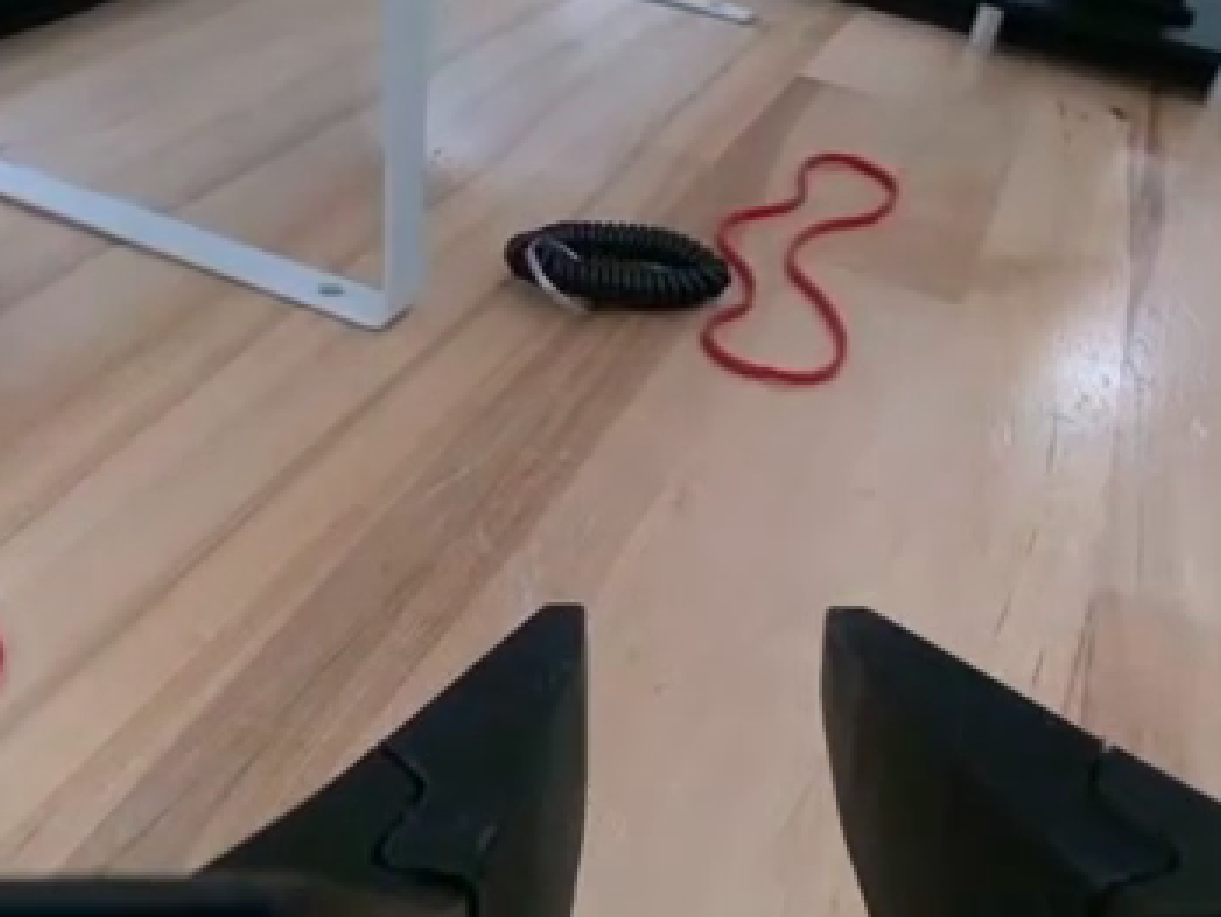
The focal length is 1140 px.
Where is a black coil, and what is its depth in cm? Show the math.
Pixel: (610, 264)
Edge pixels: (509, 267), (725, 267)
Span in pixels = 725 − 509 = 216 px
Physical span ≈ 6.0 cm
Distance = focal length × physical span ÷ span in pixels = 1140 × 6.0 ÷ 216 = 31.7 cm
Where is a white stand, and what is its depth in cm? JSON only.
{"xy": [120, 218], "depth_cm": 30.7}
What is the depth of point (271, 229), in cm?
31.5
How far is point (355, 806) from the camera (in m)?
0.068
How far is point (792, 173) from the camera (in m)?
0.386
